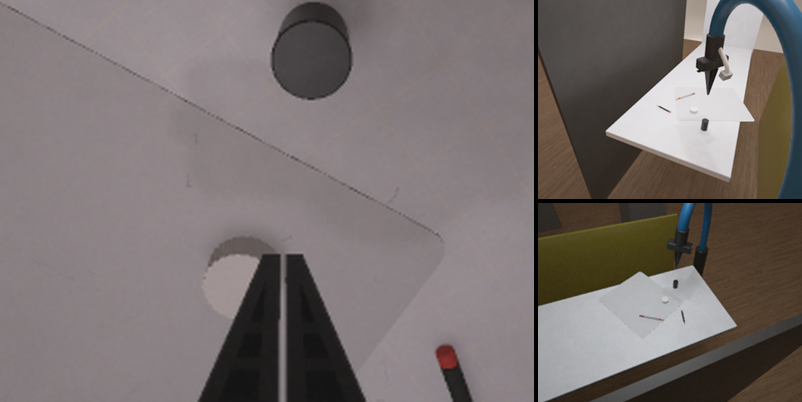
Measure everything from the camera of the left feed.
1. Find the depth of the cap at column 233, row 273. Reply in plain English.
The distance from the camera to the cap at column 233, row 273 is 293 millimeters.
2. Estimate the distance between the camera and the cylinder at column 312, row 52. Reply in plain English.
The cylinder at column 312, row 52 sits 213 millimeters from the camera.
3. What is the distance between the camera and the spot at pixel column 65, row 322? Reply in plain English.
From the lens, the spot at pixel column 65, row 322 is about 337 millimeters away.
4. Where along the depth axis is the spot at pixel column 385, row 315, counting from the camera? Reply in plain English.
Measured from the camera, the spot at pixel column 385, row 315 is 317 millimeters away.
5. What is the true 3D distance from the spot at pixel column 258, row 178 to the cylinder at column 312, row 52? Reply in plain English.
As the crow flies, the spot at pixel column 258, row 178 to the cylinder at column 312, row 52 is 89 millimeters.
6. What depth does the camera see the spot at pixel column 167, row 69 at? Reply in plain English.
The photo places the spot at pixel column 167, row 69 at a depth of 270 millimeters.
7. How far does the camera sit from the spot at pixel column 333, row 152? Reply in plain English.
The spot at pixel column 333, row 152 appears at a camera distance of 281 millimeters.
